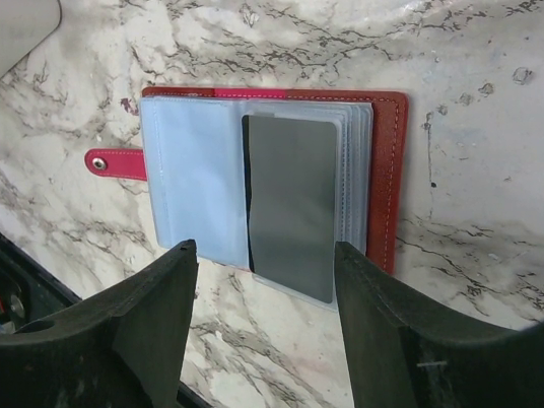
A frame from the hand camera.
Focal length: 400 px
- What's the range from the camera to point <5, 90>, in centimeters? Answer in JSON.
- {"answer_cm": 35.8}
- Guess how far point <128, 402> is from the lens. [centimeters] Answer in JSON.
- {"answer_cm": 8.3}
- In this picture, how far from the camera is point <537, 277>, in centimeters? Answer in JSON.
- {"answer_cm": 14.9}
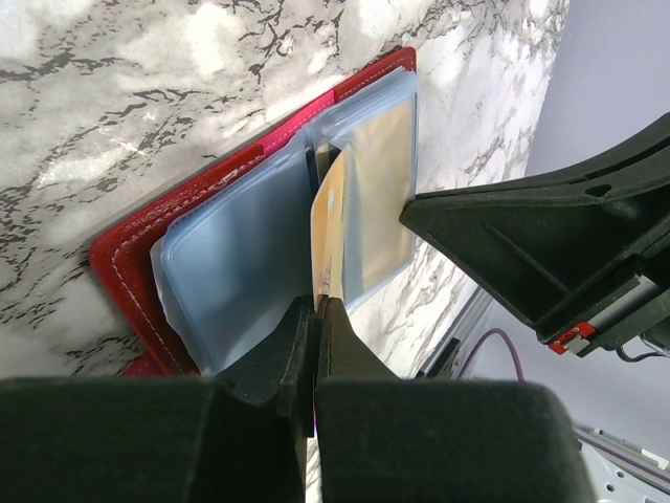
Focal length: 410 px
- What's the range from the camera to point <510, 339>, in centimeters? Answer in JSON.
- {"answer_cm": 71.6}
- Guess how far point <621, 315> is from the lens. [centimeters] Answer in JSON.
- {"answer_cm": 16.6}
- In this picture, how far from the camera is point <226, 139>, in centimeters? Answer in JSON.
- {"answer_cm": 12.1}
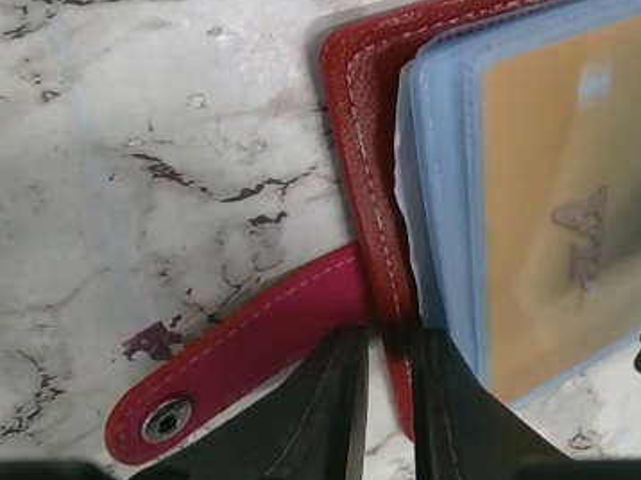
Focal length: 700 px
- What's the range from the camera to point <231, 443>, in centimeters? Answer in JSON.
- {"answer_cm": 8.7}
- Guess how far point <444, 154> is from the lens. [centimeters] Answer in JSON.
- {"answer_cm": 12.2}
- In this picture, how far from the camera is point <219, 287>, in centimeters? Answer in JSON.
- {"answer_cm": 13.5}
